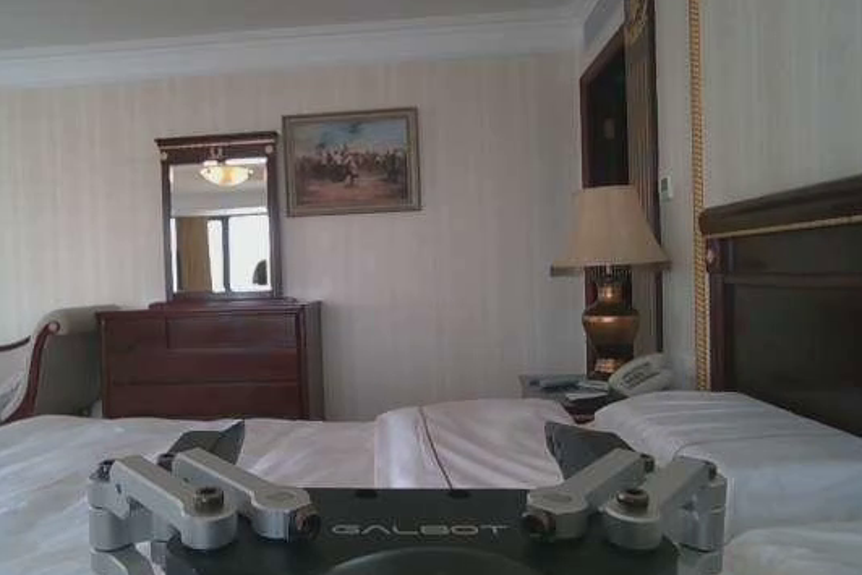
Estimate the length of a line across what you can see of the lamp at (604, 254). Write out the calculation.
Actual size ≈ 55.4 cm
Edge pixels: (578, 191), (636, 329)
Apparent size = sqrt((636 - 578)^2 + (329 - 191)^2) = 150 px
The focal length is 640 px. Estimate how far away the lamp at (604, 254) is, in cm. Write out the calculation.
Distance = focal length * actual size / apparent size = 640 * 55.4 / 150 = 236.4 cm
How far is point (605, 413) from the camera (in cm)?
170.4
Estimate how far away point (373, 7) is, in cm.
346.8
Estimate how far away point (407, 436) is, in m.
1.359
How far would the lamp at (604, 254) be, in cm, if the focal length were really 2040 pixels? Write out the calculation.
Distance = focal length * actual size / apparent size = 2040 * 55.4 / 150 = 753.4 cm
